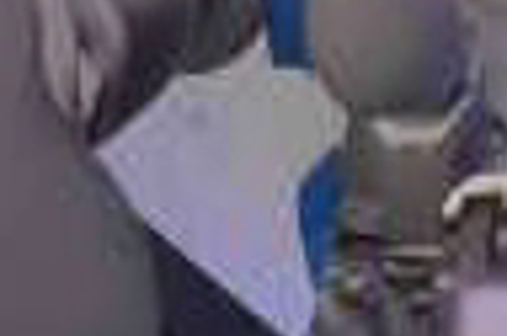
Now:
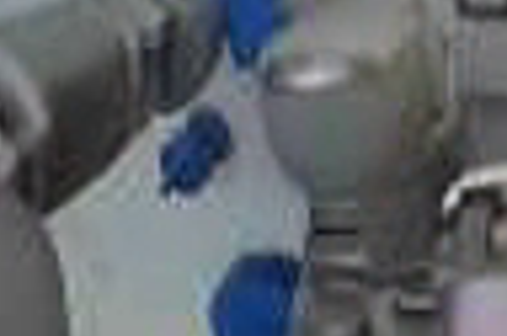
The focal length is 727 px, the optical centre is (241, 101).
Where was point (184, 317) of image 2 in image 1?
[272, 211]
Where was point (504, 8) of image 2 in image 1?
out of view
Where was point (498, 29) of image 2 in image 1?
out of view
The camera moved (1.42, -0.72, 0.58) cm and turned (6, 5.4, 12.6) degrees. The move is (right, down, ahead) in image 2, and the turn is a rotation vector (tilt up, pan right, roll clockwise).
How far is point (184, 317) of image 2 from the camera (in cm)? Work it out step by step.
Match in image 1: (272, 211)
Lens distortion: too large to triangulate
Estimated depth: about 25.3 cm
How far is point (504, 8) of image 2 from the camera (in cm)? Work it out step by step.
Match in image 1: out of view, so can't triangulate
Estimated depth: about 11.8 cm
